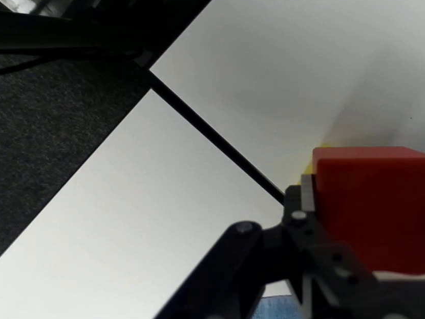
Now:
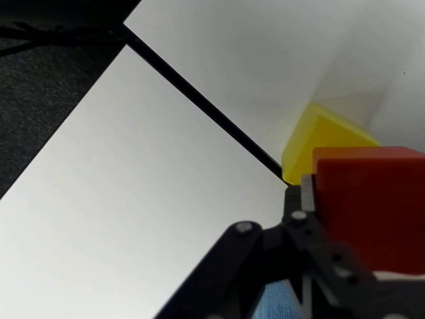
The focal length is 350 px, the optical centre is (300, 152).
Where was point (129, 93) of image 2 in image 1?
[151, 132]
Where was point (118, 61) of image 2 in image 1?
[143, 103]
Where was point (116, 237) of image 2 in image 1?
[133, 265]
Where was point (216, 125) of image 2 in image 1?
[232, 162]
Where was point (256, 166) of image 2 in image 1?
[269, 200]
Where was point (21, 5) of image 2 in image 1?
[40, 32]
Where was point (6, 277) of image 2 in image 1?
[26, 302]
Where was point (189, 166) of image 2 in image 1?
[205, 200]
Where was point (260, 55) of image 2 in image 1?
[276, 99]
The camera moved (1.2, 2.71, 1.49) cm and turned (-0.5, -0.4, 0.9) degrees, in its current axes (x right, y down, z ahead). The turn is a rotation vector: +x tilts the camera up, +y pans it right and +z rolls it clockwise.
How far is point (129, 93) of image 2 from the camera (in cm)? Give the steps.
Match in image 1: (151, 132)
Lens distortion: small
Without the rotation = (151, 132) rotated by (0.5, 0.4, -0.9) degrees = (153, 131)
Parallax in y = 131 - 93 = 38 px
Pixels from centre = 131 - 152 = -21 px
Depth = (focal length * move down - pixels from centre * move ahead) / parallax = (350 * 2.71 - (-21) * 1.49) / 38 = (948.5 - (-31.29)) / 38 = 979.79 / 38 = 25.8 cm
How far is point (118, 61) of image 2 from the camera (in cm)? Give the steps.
Match in image 1: (143, 103)
Lens distortion: small
Without the rotation = (143, 103) rotated by (0.5, 0.4, -0.9) degrees = (145, 102)
Parallax in y = 102 - 61 = 41 px
Pixels from centre = 102 - 152 = -50 px
Depth = (focal length * move down - pixels from centre * move ahead) / parallax = (350 * 2.71 - (-50) * 1.49) / 41 = (948.5 - (-74.5)) / 41 = 1023 / 41 = 25.0 cm
